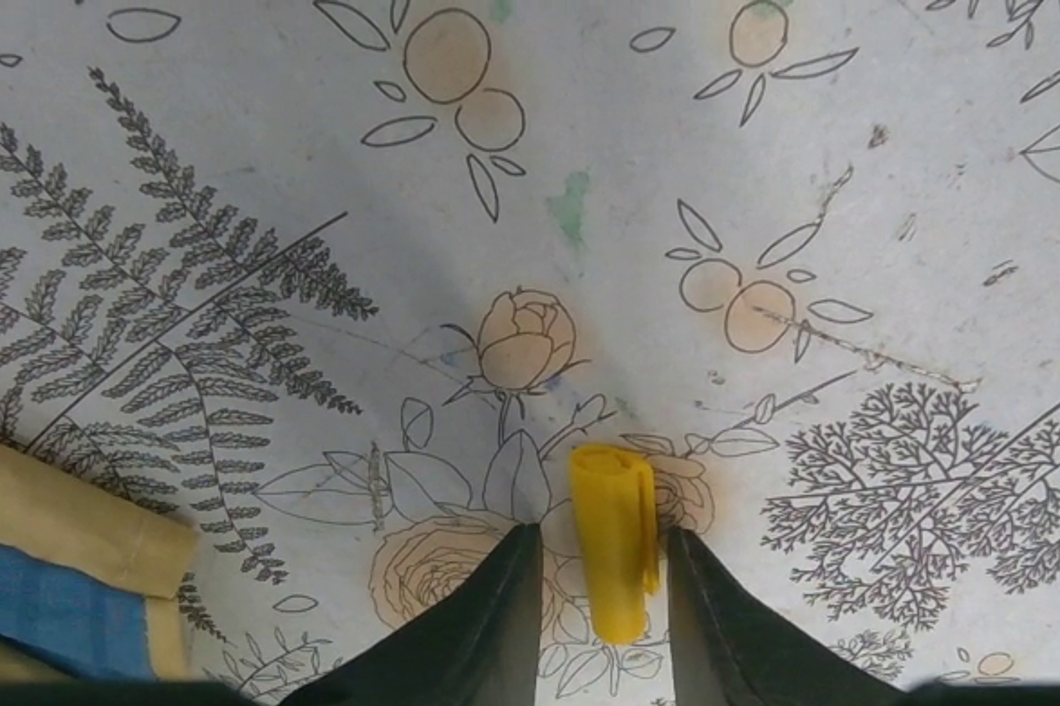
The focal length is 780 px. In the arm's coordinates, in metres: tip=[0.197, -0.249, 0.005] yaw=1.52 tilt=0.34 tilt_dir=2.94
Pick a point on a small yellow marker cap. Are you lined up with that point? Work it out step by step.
Small yellow marker cap: pixel (614, 542)
Going straight down, the gripper lands at: (608, 539)
Error right in the image ≈ 0.001 m
Error up in the image ≈ 0.003 m
Image right, in the arm's axes = (cos(yaw), sin(yaw)) = (cos(1.52), sin(1.52)) = (0.051, 0.999)
Image up, in the arm's axes = (-sin(yaw), cos(yaw)) = (-0.999, 0.051)
Move = error right × image right + error up × image up = 0.001 × (0.051, 0.999) + 0.003 × (-0.999, 0.051) = (-0.003, 0.001) m
Target = tip + move = (0.197, -0.249) + (-0.003, 0.001) = (0.194, -0.248) m
Distance to move = √((-0.003)² + 0.001²) = 0.003 m
Lined up (within 0.02 m)? 0.003 < 0.02, so yes
